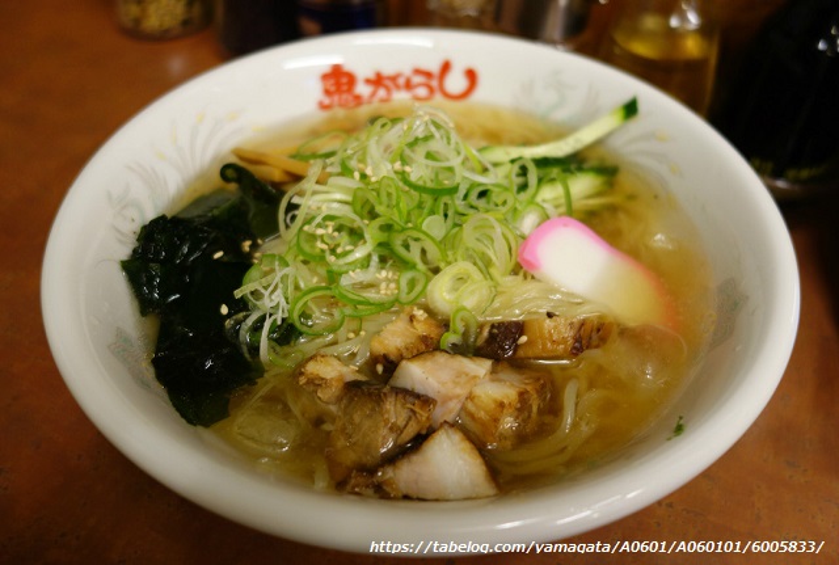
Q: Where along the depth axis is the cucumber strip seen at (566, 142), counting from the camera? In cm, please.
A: 29.7
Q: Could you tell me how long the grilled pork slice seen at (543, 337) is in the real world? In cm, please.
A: 3.8
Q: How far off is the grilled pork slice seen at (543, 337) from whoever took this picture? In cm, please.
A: 23.8
